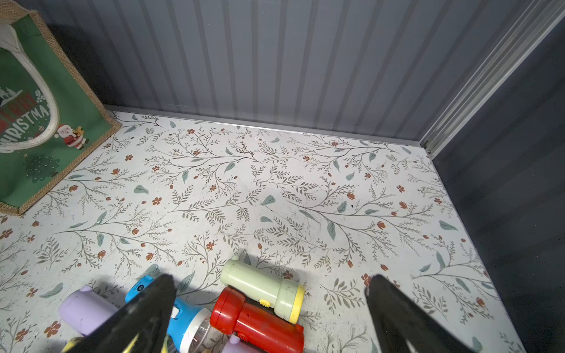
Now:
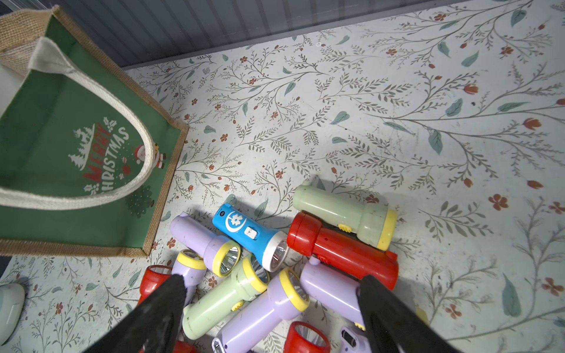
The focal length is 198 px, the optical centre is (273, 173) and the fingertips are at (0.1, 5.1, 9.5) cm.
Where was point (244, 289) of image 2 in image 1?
out of view
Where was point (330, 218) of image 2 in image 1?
[252, 293]
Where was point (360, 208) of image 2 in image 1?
[277, 284]
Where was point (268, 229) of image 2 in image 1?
[191, 306]
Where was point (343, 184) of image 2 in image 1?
[266, 260]
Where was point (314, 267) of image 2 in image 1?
[234, 346]
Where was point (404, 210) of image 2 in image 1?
[310, 285]
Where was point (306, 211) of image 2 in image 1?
[232, 285]
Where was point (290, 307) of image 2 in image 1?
out of view
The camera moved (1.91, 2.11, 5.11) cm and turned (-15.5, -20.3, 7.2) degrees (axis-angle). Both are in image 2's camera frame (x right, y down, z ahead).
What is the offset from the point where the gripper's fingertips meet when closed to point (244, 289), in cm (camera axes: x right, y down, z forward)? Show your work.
Same point in image 1: out of view, so can't triangulate
Depth ≈ 23.3 cm
Right of the camera ≈ -3.4 cm
Down from the camera ≈ 12.8 cm
Offset = (right, down, depth) - fingertips = (-3.4, 12.8, 23.3) - (0.1, 5.1, 9.5) = (-3.5, 7.7, 13.8) cm
Would the fingertips close on that exact spot? no
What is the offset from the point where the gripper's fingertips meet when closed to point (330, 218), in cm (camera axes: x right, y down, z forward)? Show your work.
Same point in image 1: (252, 293)
Lens distortion: small, but non-square pixels can throw off triangulation
Depth ≈ 24.2 cm
Right of the camera ≈ 6.9 cm
Down from the camera ≈ 5.2 cm
Offset = (right, down, depth) - fingertips = (6.9, 5.2, 24.2) - (0.1, 5.1, 9.5) = (6.8, 0.1, 14.7) cm
Would the fingertips close on that exact spot? no
